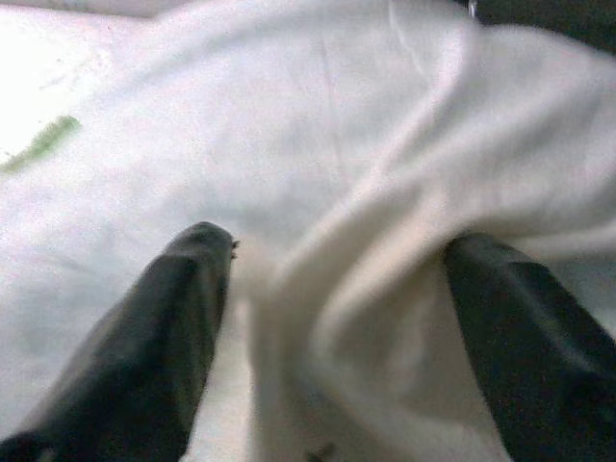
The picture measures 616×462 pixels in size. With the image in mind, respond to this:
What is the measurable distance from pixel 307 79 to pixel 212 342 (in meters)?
0.093

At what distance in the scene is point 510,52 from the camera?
135 mm

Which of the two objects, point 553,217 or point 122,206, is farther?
point 122,206

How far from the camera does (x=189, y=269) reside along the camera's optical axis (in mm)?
72

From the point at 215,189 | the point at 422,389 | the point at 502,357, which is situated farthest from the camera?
the point at 215,189

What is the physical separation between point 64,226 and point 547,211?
0.139 metres

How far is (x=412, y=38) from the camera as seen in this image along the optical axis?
0.466ft

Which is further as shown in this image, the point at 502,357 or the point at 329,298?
the point at 329,298

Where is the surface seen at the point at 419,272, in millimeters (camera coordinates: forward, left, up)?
(97, -27, -12)

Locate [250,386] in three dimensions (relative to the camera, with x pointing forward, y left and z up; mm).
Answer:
(98, 15, -41)

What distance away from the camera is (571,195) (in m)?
0.099

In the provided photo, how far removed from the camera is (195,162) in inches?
4.93

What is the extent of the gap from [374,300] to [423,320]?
1.3 centimetres

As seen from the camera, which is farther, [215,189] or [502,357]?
[215,189]

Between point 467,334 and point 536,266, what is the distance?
0.021 metres

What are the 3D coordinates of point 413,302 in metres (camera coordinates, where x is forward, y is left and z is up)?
(0.098, -0.026, -0.019)

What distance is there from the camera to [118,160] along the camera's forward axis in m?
0.135

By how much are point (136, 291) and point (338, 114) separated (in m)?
0.083

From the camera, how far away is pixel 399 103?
0.121 m

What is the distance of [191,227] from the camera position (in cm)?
9.7

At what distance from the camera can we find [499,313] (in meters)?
0.074

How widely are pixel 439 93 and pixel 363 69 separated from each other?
2.7cm

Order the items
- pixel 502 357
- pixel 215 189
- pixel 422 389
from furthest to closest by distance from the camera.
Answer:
pixel 215 189, pixel 422 389, pixel 502 357
